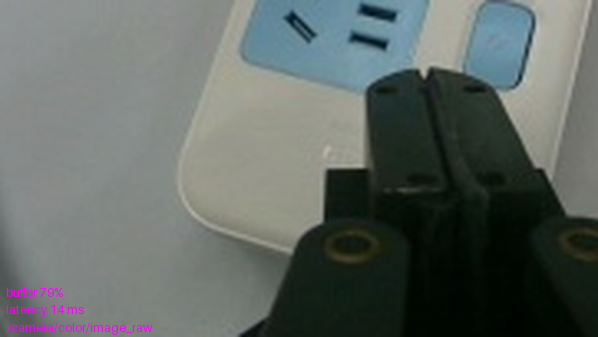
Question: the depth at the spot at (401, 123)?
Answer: 94mm.

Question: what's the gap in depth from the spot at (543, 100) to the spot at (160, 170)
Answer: 41mm.

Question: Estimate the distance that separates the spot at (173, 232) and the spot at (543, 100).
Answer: 89mm.

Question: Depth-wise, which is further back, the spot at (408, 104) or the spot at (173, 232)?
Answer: The spot at (173, 232).

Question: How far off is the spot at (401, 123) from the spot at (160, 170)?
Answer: 94mm.

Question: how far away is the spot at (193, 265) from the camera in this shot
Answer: 169mm.

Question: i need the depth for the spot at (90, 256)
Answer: 174mm.

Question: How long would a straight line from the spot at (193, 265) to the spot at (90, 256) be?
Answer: 25mm.

